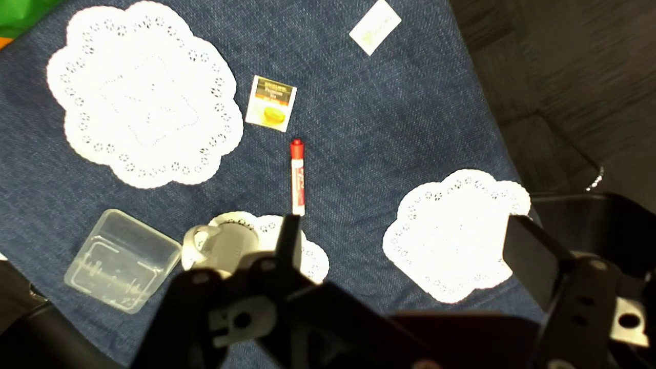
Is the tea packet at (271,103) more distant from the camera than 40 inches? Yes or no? no
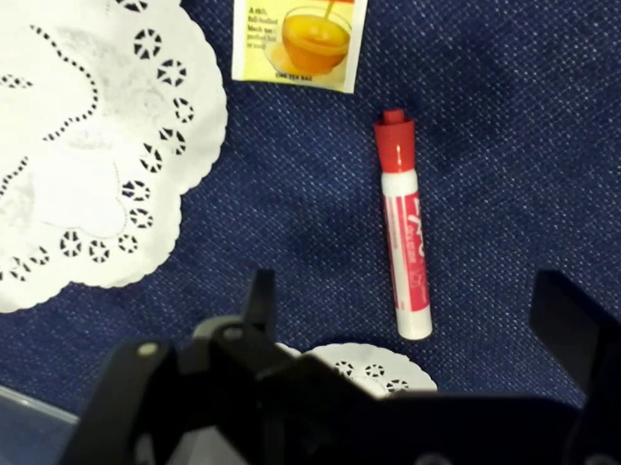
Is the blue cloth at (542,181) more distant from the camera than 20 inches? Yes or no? no
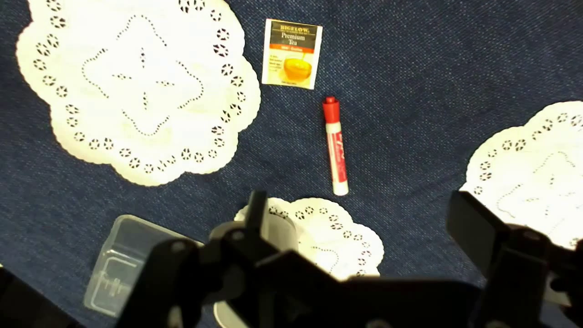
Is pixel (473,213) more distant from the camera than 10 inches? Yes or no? no
